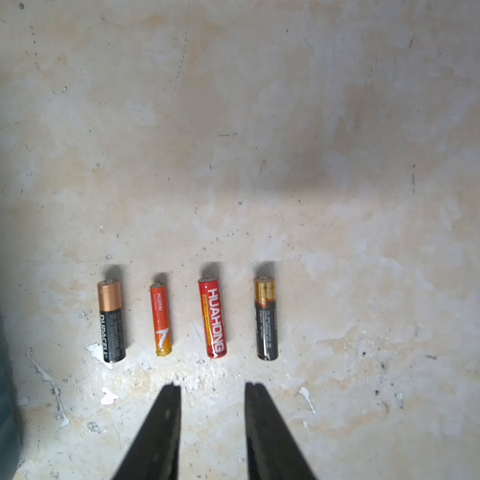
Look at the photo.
In the approach direction, what's the distance between the fingertips and the orange battery seen at (158, 289)? Tell me briefly.
Answer: Roughly 0.089 m.
In the approach direction, what's the distance between the fingertips and the black-and-copper battery seen at (109, 289)? Tell me briefly.
Answer: Roughly 0.086 m.
Is the black-and-copper battery seen at (109, 289) sitting left or right of the fingertips? Tell me briefly.
Answer: Left, I think.
which way to nudge the arm for the orange battery seen at (158, 289), left or right
Tell me briefly.
Answer: left
